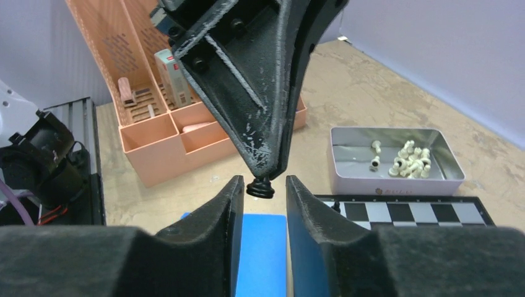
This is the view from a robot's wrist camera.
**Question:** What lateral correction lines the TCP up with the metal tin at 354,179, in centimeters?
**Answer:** 12.9 cm to the right

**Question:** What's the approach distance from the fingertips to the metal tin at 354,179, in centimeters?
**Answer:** approximately 13.4 cm

